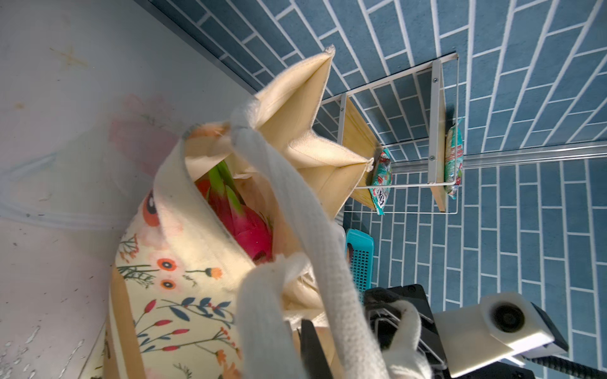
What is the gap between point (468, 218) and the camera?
26.91 inches

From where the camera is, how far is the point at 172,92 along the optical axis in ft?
1.132

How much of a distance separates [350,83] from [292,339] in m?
0.493

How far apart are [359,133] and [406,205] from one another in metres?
0.396

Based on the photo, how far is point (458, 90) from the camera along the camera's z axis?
437 mm

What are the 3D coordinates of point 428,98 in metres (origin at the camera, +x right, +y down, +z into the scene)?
(0.297, -0.225, 0.473)

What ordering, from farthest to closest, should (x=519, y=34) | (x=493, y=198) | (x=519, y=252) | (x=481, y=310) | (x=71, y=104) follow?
(x=493, y=198), (x=519, y=252), (x=519, y=34), (x=71, y=104), (x=481, y=310)

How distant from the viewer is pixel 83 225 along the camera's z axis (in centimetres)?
26.6

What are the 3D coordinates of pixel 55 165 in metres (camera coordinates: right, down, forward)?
(-0.280, -0.046, 0.247)

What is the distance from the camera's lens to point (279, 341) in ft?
0.211

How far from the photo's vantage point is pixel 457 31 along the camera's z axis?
0.322 meters

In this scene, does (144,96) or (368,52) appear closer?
(144,96)

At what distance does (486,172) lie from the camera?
678mm

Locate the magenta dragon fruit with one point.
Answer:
(250,226)

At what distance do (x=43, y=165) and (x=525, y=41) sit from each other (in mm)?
670

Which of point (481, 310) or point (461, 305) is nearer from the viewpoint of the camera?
point (481, 310)

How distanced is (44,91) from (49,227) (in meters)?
0.145

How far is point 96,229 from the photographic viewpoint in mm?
275
